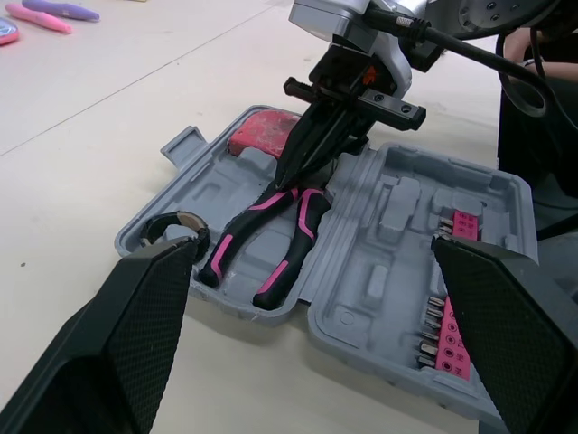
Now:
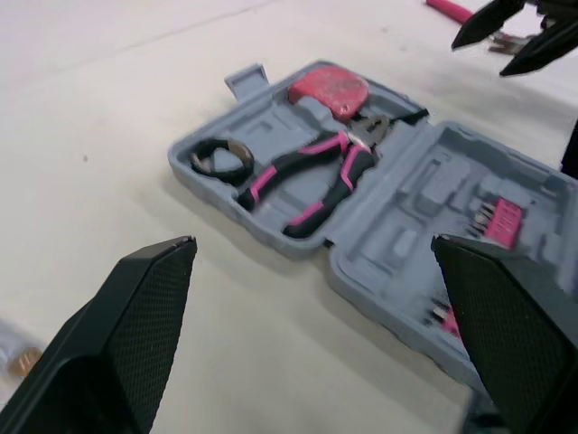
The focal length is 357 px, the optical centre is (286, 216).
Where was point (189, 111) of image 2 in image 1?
[130, 187]
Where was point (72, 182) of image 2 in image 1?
[13, 298]
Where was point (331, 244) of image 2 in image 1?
[306, 303]
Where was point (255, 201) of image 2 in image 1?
[217, 276]
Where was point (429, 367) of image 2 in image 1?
[431, 409]
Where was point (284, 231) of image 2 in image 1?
[254, 302]
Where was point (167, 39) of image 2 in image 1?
[92, 113]
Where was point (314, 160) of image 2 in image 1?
[269, 214]
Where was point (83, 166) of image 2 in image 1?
[23, 277]
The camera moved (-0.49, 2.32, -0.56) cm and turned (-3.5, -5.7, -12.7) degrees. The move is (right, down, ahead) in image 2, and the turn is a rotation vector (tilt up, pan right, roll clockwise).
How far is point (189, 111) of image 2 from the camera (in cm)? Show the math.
Same point in image 1: (130, 187)
Lens distortion: small
With the camera's turn undone = (130, 187) rotated by (3.5, 5.7, 12.7) degrees = (181, 138)
Shift in y = 138 − 111 = 27 px
Pixels from centre = 138 − 216 = -78 px
Depth = (focal length × move down − pixels from centre × move ahead) ÷ shift = (357 × 2.32 − (-78) × (-0.56)) ÷ 27 = (828.24 − 43.68) ÷ 27 = 784.56 ÷ 27 = 29.1 cm
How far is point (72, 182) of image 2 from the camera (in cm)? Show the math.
Same point in image 1: (13, 298)
Lens distortion: small
With the camera's turn undone = (13, 298) rotated by (3.5, 5.7, 12.7) degrees = (59, 217)
Shift in y = 217 − 182 = 35 px
Pixels from centre = 217 − 216 = 1 px
Depth = (focal length × move down − pixels from centre × move ahead) ÷ shift = (357 × 2.32 − 1 × (-0.56)) ÷ 35 = (828.24 − (-0.56)) ÷ 35 = 828.8 ÷ 35 = 23.7 cm
